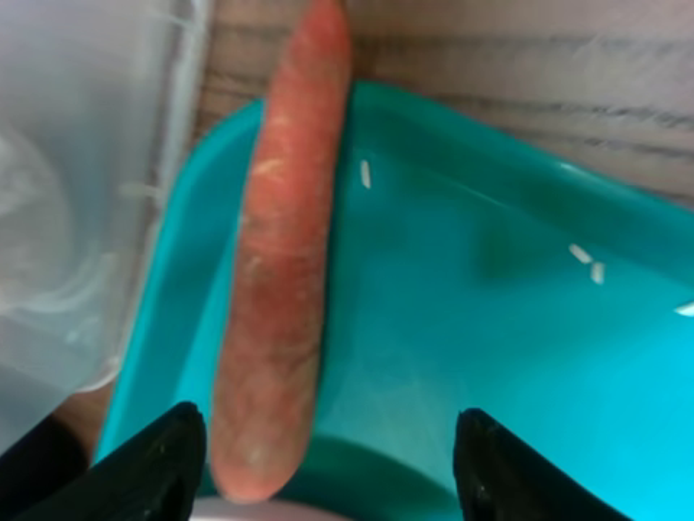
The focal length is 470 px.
[INFO] closer: pixel 245,28 or pixel 35,434: pixel 245,28
[INFO] distance camera to pixel 229,194 (cm): 13.2
[INFO] closest between pixel 140,251 and pixel 463,74: pixel 463,74
[INFO] pixel 140,251–pixel 463,74 distance (cm): 10.6
